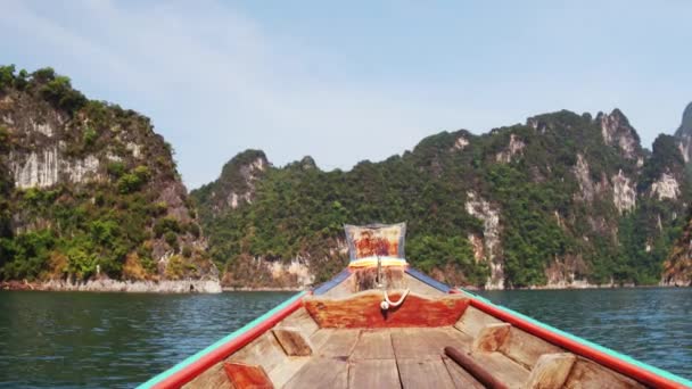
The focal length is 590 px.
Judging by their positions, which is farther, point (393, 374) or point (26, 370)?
point (26, 370)

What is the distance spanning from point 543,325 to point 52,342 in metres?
17.0

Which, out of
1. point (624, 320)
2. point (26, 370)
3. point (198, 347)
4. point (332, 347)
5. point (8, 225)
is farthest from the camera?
point (8, 225)

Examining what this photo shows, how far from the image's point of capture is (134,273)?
229ft

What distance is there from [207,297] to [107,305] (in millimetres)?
23632

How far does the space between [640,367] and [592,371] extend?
1.71ft

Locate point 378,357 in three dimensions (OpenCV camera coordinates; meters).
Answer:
(0.28, 1.39, 5.04)

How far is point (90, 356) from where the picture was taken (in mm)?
15539

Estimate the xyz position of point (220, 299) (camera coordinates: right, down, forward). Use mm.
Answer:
(-12140, 10162, 57031)

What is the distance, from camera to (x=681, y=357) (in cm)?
1728

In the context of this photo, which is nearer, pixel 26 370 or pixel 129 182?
pixel 26 370

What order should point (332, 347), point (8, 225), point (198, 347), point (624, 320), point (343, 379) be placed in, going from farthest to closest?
1. point (8, 225)
2. point (624, 320)
3. point (198, 347)
4. point (332, 347)
5. point (343, 379)

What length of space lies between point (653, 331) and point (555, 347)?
24050 millimetres

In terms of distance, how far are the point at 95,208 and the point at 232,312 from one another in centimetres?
4361

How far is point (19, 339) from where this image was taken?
60.6 ft

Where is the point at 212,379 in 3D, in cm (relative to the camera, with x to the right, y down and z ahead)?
(-85, 117, 375)

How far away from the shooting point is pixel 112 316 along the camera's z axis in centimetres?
2861

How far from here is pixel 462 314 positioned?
6.70 metres

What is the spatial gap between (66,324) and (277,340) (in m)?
21.7

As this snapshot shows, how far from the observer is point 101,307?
35.1 metres

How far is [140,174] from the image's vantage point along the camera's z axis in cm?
7650

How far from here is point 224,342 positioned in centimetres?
425

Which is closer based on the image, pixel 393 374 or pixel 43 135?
pixel 393 374
